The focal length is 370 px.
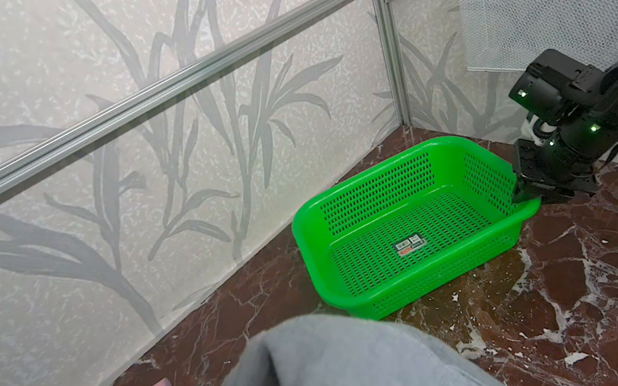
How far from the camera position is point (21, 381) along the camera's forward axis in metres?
0.631

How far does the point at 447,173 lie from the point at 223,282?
51.3 cm

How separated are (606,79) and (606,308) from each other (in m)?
0.296

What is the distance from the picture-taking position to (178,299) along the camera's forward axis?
0.783 m

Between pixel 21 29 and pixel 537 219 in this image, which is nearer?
pixel 21 29

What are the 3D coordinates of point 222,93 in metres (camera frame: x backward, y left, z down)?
(-0.729, 0.174, -0.189)

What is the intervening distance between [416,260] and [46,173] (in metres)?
0.624

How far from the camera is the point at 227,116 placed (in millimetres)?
751

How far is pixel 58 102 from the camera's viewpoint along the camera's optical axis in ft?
1.837

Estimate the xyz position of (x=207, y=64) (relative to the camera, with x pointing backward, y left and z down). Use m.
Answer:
(-0.668, 0.189, -0.225)

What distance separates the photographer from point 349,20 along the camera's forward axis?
0.890 meters

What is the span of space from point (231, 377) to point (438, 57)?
37.70 inches

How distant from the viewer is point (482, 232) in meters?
0.565

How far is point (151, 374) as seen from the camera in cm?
68.0

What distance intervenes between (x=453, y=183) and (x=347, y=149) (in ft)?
1.015

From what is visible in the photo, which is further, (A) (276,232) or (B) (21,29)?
(A) (276,232)

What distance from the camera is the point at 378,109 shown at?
3.406 ft

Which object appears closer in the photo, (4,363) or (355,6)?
(4,363)

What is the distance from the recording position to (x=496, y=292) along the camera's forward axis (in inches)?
23.17

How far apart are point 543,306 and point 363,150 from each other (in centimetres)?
58.2

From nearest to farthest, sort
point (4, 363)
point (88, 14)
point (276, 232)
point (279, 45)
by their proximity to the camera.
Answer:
point (88, 14), point (4, 363), point (279, 45), point (276, 232)

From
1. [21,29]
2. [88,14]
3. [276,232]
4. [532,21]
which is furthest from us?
[276,232]

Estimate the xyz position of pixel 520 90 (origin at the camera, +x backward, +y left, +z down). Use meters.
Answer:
(-0.471, -0.270, -0.124)
